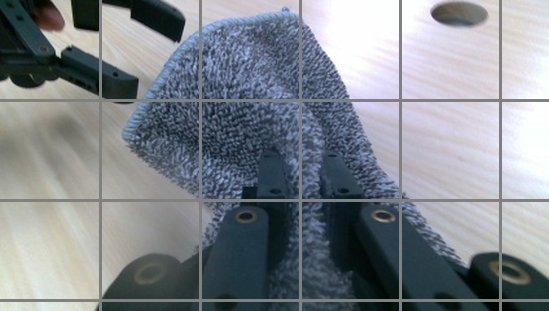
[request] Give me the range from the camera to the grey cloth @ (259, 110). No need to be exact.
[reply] 4 inches
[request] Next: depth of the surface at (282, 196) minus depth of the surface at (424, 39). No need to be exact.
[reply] -7 inches
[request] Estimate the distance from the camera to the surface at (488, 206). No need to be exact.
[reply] 6 inches
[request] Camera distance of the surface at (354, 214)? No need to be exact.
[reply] 3 inches
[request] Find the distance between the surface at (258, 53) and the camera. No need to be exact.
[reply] 5 inches
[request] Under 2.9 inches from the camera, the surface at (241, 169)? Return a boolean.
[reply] false
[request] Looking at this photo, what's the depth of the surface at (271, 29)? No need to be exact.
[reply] 5 inches
